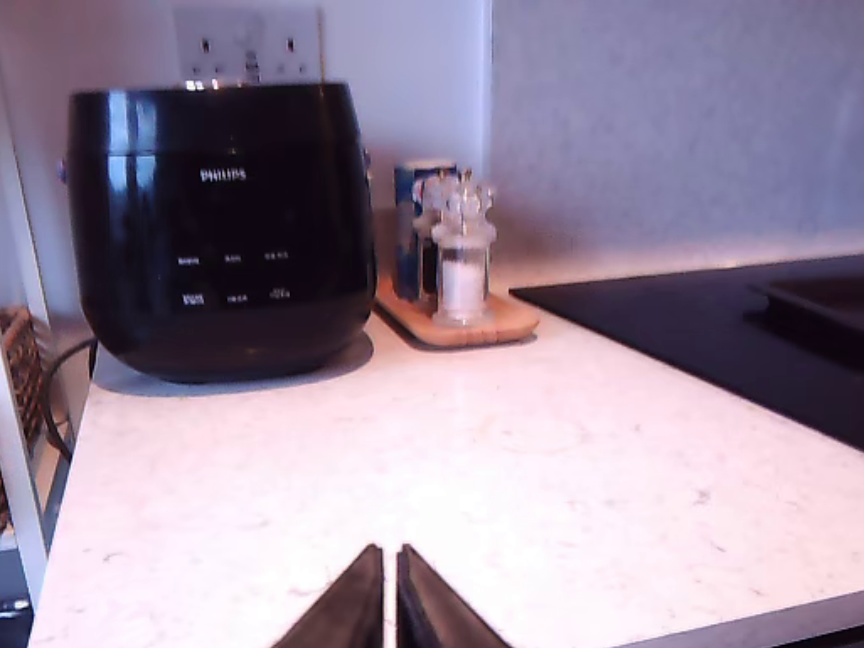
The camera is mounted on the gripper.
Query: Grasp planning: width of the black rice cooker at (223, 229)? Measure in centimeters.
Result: 22.1 centimeters.
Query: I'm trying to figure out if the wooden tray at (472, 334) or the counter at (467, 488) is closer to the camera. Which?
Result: The counter.
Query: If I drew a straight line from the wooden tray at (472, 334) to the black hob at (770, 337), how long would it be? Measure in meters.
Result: 0.276 meters.
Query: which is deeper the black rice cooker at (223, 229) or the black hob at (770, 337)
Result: The black hob.
